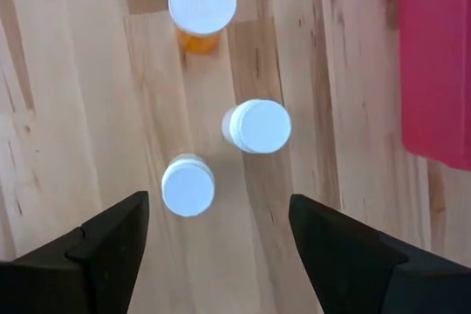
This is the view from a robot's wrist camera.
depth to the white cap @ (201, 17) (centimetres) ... 18
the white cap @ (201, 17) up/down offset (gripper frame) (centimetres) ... up by 8
